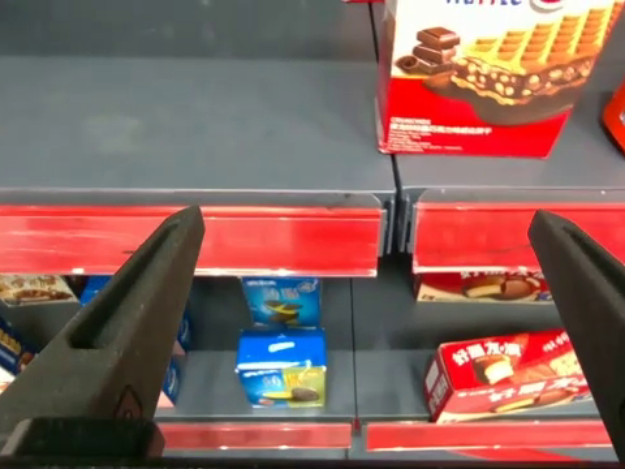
Is pixel (227,229) more in the foreground than pixel (313,430)? -> Yes.
Measure the straight-line distance from pixel (530,305) to pixel (227,229). Measure in mm. A rough figure will do. Don't use digits. -> Five hundred eighty-five millimetres.
Tell me the distance from the viewpoint to pixel (530,305). Measure in mm. A rough figure will do. Don't use digits. -> Six hundred fifty-six millimetres.
Quick one: depth of pixel (11,155), in mm? A rough figure will do. Don't use digits. -> Two hundred sixty-three millimetres.
Camera-to-pixel (404,205) range, in mm? A rough figure will do. Don't use digits. -> Two hundred thirty-eight millimetres.
What is the Euclidean distance between pixel (54,356) and pixel (11,155), in mm? A rough figure will do. Don't use digits. -> Two hundred forty millimetres.
Find the distance between pixel (404,205) and pixel (313,430). Measure in mm. A rough figure will do. Don't use digits. -> Four hundred forty-five millimetres.
Need depth of pixel (54,356) from the camera. Measure in mm. A rough figure will do. Don't use digits. -> Seventy-six millimetres.
